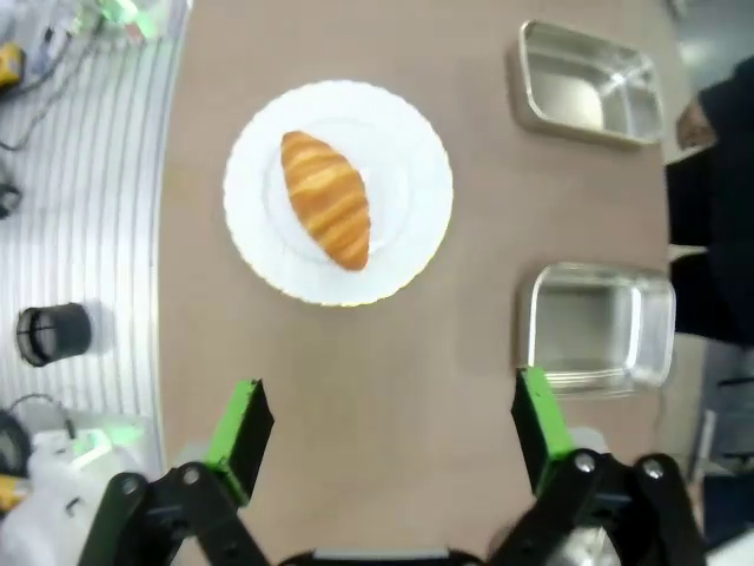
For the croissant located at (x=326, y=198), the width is 6.8 centimeters.
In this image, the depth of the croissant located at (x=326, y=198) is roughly 36.2 centimeters.
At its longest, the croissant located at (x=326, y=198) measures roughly 12.7 centimeters.
